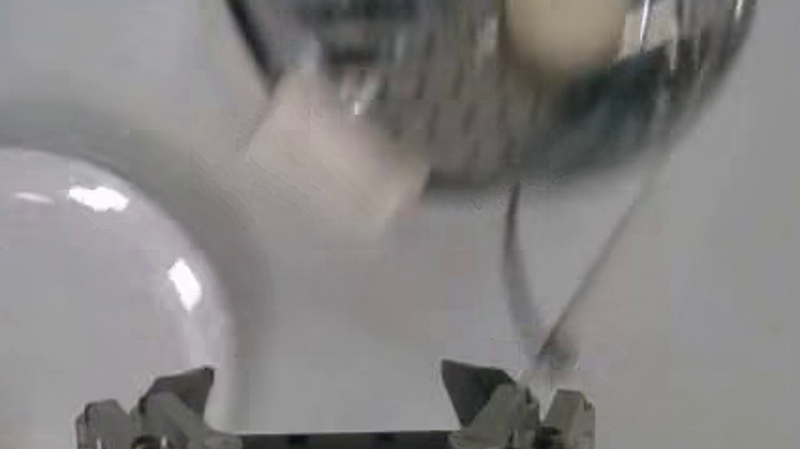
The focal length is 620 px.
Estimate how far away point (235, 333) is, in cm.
48.6
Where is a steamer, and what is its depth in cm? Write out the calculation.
Location: (688, 61)
Endpoints: (245, 41), (744, 41)
Size in the image = 744 − 245 = 499 px
Real size ≈ 26.7 cm
Depth = focal length × real size / size in the image = 620 × 26.7 / 499 = 33.2 cm
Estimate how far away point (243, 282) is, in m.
0.486
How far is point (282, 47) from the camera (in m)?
0.318
